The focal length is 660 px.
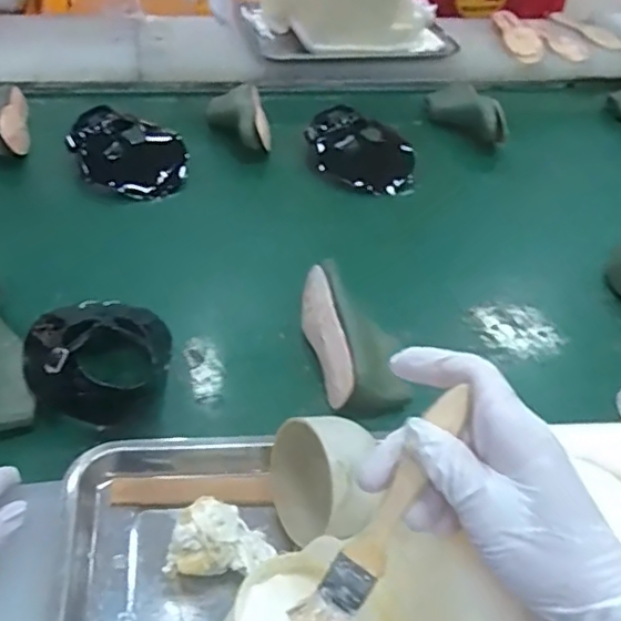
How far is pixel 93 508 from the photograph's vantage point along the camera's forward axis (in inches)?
18.79

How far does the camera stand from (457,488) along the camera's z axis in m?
0.28

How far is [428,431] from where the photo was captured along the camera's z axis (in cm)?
30.5

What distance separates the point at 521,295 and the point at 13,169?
2.402ft

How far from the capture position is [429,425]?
12.10 inches

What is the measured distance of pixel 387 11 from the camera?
1.20m

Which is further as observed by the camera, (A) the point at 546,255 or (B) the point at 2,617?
(A) the point at 546,255

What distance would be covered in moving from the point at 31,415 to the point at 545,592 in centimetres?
47.6

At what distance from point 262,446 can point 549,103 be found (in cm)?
106.8

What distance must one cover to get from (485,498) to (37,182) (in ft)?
2.77

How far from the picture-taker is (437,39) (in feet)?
4.36

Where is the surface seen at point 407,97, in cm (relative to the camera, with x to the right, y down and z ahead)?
(17.8, -39.9, 129.5)

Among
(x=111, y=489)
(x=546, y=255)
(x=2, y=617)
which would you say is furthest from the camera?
(x=546, y=255)

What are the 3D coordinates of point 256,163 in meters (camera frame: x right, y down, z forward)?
(-0.086, -0.222, 1.024)

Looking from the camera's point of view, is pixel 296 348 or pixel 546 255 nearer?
pixel 296 348

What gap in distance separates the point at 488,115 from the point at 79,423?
0.82 m

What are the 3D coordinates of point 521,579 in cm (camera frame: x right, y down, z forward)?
(8.2, 10.7, 26.2)

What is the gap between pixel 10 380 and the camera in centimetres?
59.5

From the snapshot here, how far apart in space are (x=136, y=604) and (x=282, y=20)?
3.722 feet

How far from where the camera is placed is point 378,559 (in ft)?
1.05

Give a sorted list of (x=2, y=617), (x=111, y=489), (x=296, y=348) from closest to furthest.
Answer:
(x=2, y=617), (x=111, y=489), (x=296, y=348)

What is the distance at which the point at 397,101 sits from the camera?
1.30 metres
